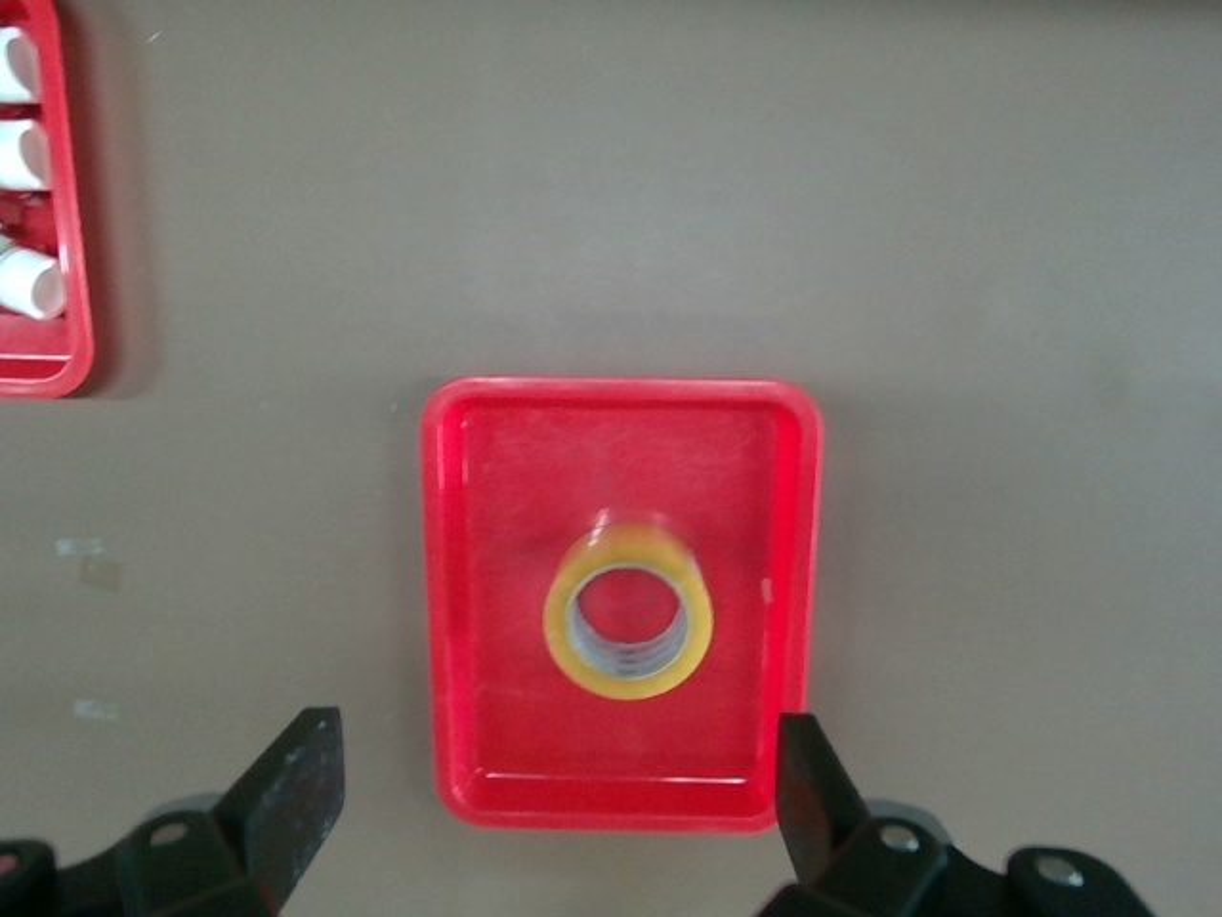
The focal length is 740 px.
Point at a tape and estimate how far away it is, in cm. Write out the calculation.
Pixel: (617, 669)
Opposite edges: (629, 524), (629, 700)
Size in pixels = 700 - 524 = 176 px
Physical size ≈ 11.9 cm
Distance = focal length · physical size / size in pixels = 740 · 11.9 / 176 = 50.0 cm
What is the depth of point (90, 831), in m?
0.586
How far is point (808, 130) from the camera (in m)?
0.475
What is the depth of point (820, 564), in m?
0.531
